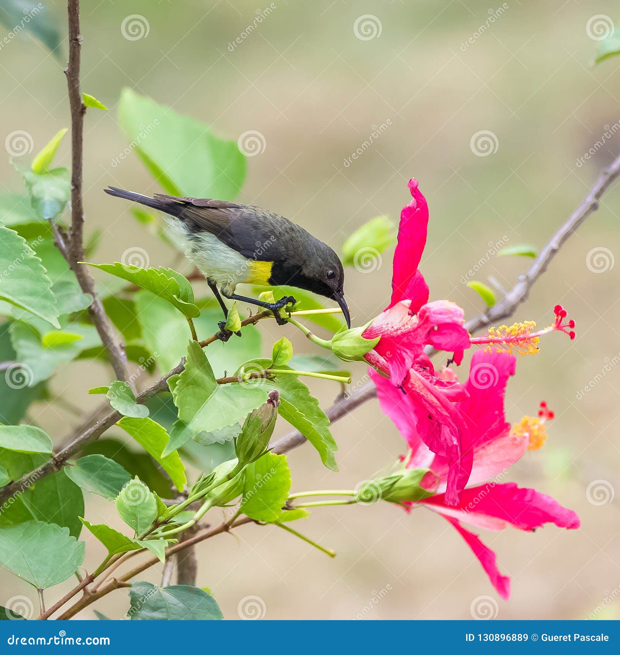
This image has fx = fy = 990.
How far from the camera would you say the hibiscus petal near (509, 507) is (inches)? 12
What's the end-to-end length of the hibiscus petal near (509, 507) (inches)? 2
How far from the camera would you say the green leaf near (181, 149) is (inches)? 16
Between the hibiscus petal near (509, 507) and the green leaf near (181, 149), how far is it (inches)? 8
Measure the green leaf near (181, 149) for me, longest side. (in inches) 2
